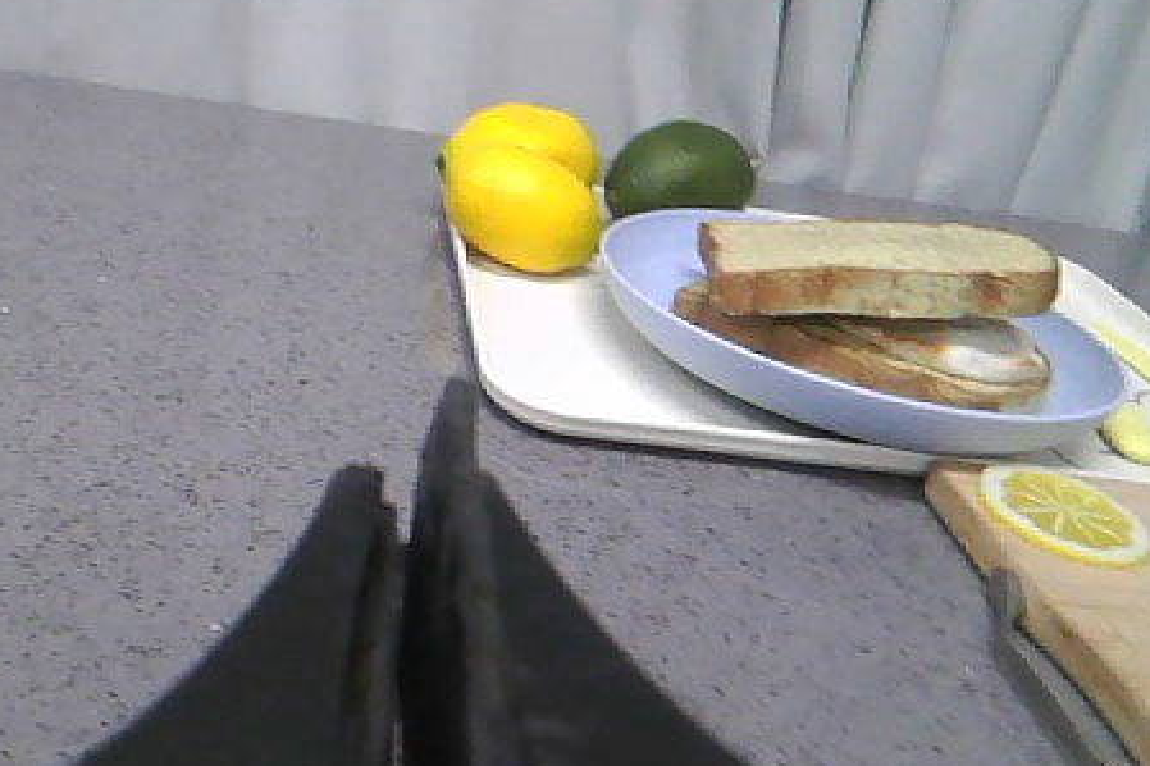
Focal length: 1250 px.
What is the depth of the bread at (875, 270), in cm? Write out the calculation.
Actual size ~ 13.8 cm
Opposite edges: (706, 266), (1056, 275)
Size in the image = sqrt((1056 - 706)**2 + (275 - 266)**2) = 350 px
Depth = focal length * actual size / size in the image = 1250 * 13.8 / 350 = 49.3 cm
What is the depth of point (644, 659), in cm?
36.9
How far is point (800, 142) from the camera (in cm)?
82.8
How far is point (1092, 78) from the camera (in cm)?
82.4
